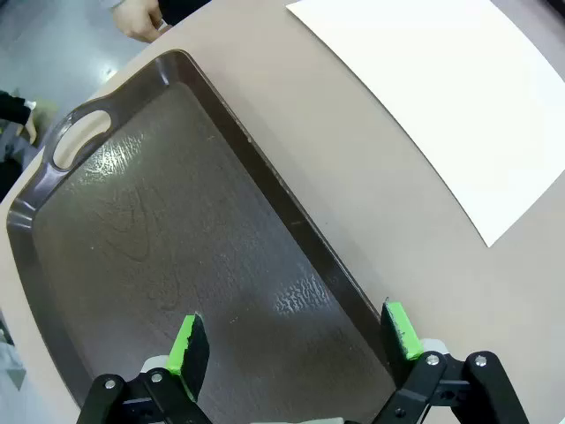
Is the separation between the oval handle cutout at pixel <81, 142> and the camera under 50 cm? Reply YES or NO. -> YES
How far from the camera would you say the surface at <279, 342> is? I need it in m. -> It's about 0.233 m away.
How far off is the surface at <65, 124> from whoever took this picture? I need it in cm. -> About 26.3 cm.
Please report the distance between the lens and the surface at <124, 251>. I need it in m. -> Maybe 0.264 m.
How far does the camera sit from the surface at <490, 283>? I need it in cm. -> 21.6 cm from the camera.
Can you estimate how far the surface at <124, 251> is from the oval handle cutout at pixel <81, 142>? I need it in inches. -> Roughly 5.3 in in a straight line.
